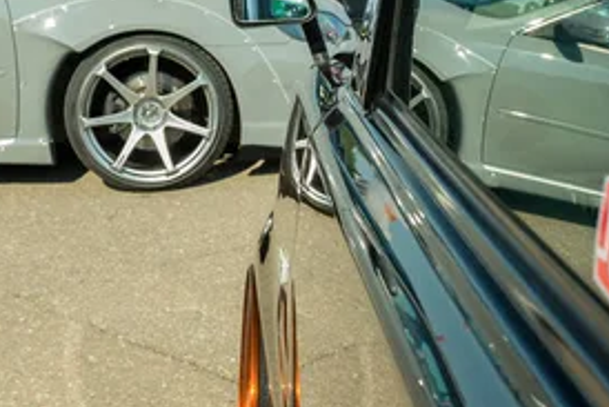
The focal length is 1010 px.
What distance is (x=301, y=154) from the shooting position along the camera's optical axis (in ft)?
5.98

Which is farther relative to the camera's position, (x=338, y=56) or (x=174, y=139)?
(x=174, y=139)

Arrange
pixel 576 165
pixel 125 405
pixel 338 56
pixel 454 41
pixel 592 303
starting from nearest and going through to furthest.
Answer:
pixel 592 303 → pixel 576 165 → pixel 454 41 → pixel 338 56 → pixel 125 405

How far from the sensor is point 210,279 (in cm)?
392

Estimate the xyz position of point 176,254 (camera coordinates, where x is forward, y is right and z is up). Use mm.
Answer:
(4157, -511, -202)

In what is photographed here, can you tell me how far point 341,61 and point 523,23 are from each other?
825mm

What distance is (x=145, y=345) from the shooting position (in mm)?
3381

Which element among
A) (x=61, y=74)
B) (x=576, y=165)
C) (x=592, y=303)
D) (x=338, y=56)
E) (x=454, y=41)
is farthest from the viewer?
(x=61, y=74)

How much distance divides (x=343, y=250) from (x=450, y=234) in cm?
29

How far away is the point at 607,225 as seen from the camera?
3.05ft

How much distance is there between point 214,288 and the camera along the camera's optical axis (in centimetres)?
384

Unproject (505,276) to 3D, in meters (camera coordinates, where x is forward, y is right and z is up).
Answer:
(0.95, 0.19, -0.07)

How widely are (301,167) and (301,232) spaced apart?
0.16 meters

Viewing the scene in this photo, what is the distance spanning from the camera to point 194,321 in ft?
11.7

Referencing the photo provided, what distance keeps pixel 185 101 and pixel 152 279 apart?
124 cm

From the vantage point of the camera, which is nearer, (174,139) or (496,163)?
(496,163)

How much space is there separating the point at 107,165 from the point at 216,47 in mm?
753

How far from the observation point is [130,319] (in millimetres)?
3568

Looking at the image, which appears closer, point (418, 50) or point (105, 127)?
point (418, 50)

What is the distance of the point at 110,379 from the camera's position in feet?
10.4

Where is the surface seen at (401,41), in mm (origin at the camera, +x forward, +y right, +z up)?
(1557, 150, 252)

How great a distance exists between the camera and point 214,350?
3.36m

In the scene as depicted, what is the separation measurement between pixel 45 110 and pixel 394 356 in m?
3.97
